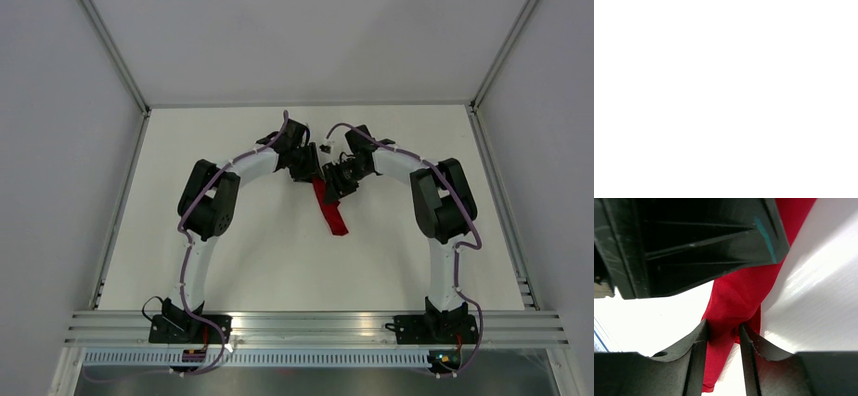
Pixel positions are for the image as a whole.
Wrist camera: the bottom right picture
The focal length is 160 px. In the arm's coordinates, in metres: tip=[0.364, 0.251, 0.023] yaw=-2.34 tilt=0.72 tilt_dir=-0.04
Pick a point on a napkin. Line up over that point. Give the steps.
Napkin: pixel (734, 301)
Where the gripper would land: (722, 319)
Error right in the picture: about 0.018 m
Error up in the picture: about 0.026 m
Picture right, in the arm's axes = (cos(yaw), sin(yaw)) = (cos(-2.34), sin(-2.34)) = (-0.696, -0.718)
Picture up, in the arm's axes = (-sin(yaw), cos(yaw)) = (0.718, -0.696)
Move = error right * picture right + error up * picture up = 0.018 * (-0.696, -0.718) + 0.026 * (0.718, -0.696) = (0.006, -0.031) m
Target = tip + move = (0.364, 0.251) + (0.006, -0.031) = (0.370, 0.220) m
Length of the move = sqrt(0.006^2 + (-0.031)^2) = 0.032 m
Lined up before the move (within 0.02 m)? 0.032 >= 0.02, so no
